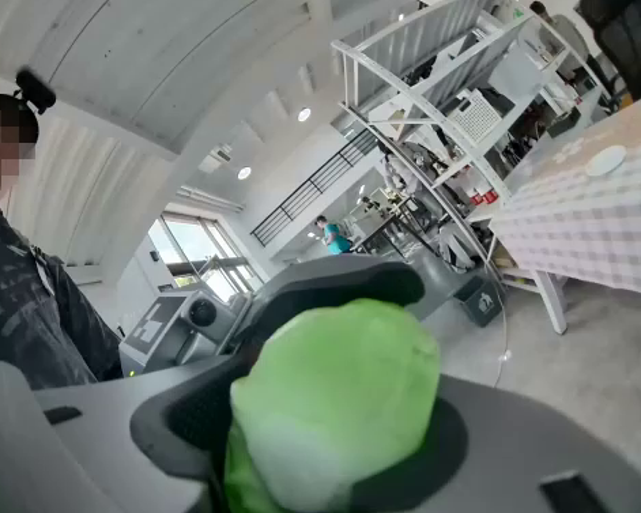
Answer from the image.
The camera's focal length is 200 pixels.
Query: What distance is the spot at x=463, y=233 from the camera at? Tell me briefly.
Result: Roughly 4.6 ft from the viewpoint.
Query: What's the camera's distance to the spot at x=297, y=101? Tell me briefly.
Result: The depth is 20.1 ft.
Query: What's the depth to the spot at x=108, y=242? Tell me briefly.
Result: Estimated at 5.2 ft.
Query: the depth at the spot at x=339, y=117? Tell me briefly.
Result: Its depth is about 21.3 ft.
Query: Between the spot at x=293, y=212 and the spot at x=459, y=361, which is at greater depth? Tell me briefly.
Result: It would be the spot at x=293, y=212.
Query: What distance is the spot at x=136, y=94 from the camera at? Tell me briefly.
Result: The camera is 3.0 ft from the spot at x=136, y=94.
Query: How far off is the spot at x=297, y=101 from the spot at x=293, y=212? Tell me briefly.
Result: Approximately 13.3 ft.
